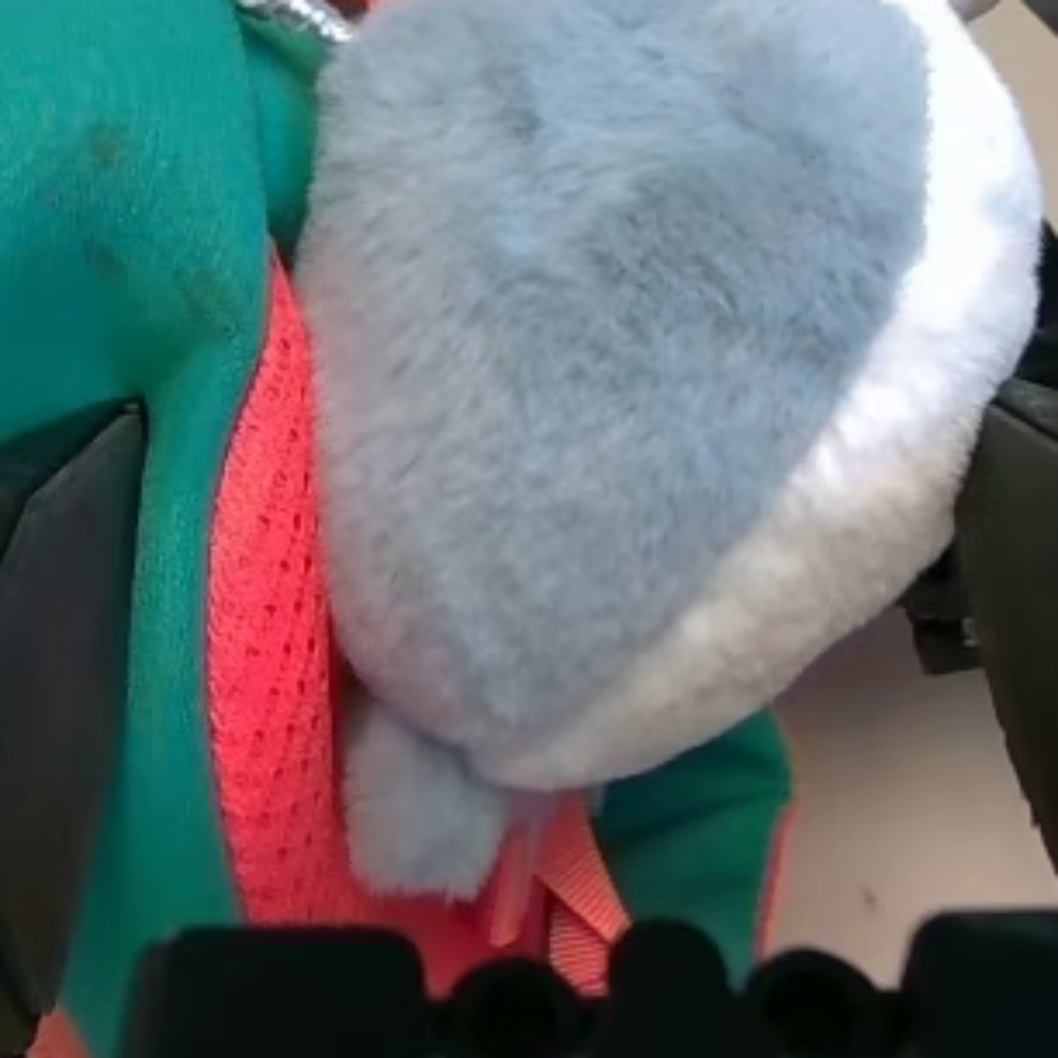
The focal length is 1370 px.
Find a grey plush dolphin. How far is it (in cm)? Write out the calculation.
Location: (669, 323)
Edge pixels: (318, 411), (1020, 351)
Apparent span = √((1020 - 318)² + (411 - 351)²) = 705 px
Actual span ≈ 6.0 cm
Depth = focal length × actual span / apparent span = 1370 × 6.0 / 705 = 11.7 cm
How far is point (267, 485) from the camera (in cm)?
11.5
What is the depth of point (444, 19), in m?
0.122
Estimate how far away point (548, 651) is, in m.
0.117
